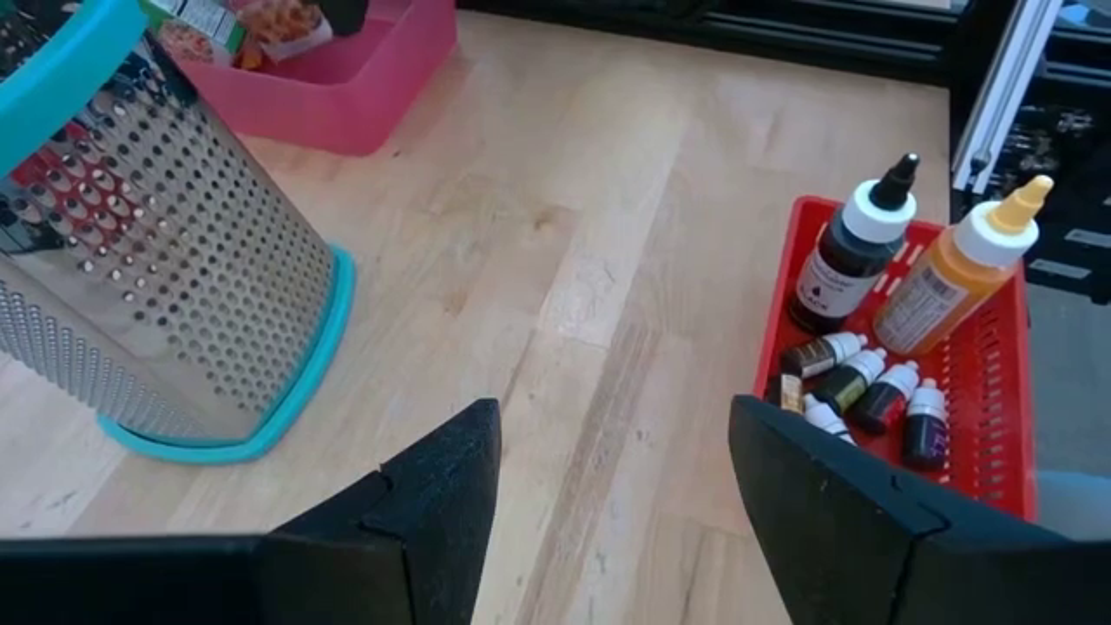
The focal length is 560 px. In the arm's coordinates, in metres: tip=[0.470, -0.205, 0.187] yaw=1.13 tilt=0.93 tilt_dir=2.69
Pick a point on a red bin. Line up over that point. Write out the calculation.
Red bin: pixel (972, 330)
Going straight down, the gripper lands at: (575, 573)
Gap right in the image ≈ 0.206 m
Gap up in the image ≈ 0.108 m
Image right, in the arm's axes = (cos(yaw), sin(yaw)) = (cos(1.13), sin(1.13)) = (0.427, 0.904)
Image up, in the arm's axes = (-sin(yaw), cos(yaw)) = (-0.904, 0.427)
Move = gap right × image right + gap up × image up = 0.206 × (0.427, 0.904) + 0.108 × (-0.904, 0.427) = (-0.010, 0.232) m
Target = tip + move = (0.470, -0.205) + (-0.010, 0.232) = (0.460, 0.027) m
Length of the move = √((-0.010)² + 0.232²) = 0.232 m
Lined up already (within 0.02 m)? 0.232 ≥ 0.02, so no
